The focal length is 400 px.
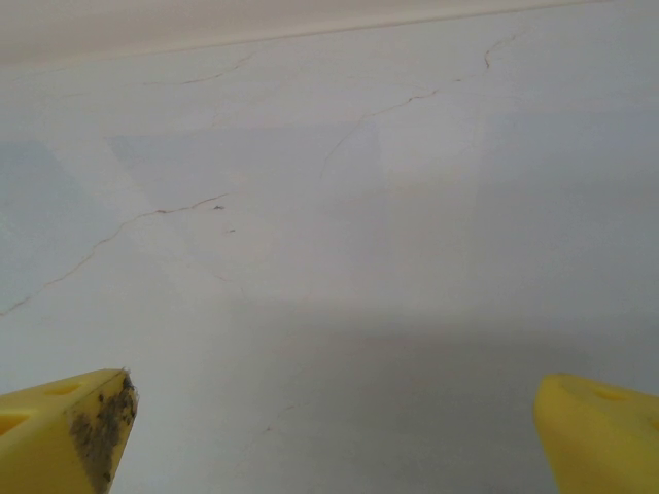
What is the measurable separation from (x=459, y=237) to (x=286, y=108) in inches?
7.00

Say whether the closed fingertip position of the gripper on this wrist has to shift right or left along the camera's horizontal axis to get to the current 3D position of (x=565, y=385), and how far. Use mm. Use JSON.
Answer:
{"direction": "right", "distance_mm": 48}

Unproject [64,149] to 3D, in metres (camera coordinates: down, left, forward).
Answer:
(-0.083, 0.226, 0.345)

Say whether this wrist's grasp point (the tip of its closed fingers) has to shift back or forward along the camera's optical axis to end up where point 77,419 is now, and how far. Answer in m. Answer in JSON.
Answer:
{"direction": "back", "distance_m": 0.019}

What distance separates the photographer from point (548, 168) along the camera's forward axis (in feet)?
0.730

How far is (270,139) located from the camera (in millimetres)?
292

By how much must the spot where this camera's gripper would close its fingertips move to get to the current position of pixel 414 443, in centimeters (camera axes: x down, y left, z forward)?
(4.1, -3.2, 5.8)

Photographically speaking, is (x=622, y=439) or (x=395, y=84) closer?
(x=622, y=439)

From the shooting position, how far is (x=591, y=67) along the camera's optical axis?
0.270 m

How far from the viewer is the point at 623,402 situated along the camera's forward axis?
74 millimetres

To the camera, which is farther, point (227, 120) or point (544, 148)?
point (227, 120)

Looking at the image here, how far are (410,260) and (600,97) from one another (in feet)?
0.559

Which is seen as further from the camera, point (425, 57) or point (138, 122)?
point (138, 122)

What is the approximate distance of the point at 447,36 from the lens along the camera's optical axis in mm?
332

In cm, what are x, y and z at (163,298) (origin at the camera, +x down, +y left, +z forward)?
(2.9, 8.9, 21.9)

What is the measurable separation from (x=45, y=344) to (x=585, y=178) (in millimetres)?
303

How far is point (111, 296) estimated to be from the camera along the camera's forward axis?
227mm

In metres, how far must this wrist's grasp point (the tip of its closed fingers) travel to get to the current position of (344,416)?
0.077

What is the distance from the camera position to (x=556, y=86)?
0.869ft

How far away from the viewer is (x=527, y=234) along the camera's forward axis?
0.199 m

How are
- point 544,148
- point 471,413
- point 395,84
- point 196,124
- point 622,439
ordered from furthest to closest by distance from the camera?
point 196,124
point 395,84
point 544,148
point 471,413
point 622,439

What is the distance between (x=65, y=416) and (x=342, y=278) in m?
0.144

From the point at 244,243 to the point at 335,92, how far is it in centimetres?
15.3

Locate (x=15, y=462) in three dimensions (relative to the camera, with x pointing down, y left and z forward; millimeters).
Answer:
(33, 47, 61)

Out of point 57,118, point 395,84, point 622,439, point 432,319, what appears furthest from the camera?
point 57,118

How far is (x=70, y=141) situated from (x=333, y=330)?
1.018 ft

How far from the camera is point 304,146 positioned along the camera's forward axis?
10.96 inches
